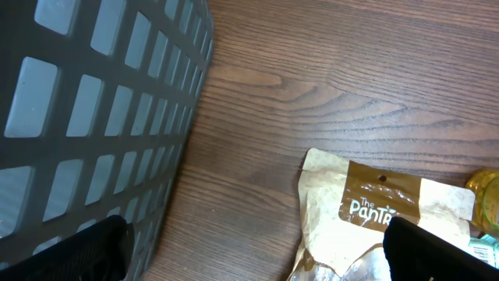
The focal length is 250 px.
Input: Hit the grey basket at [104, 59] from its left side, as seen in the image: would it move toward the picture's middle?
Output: yes
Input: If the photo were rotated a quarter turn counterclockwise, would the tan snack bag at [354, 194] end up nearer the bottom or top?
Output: top
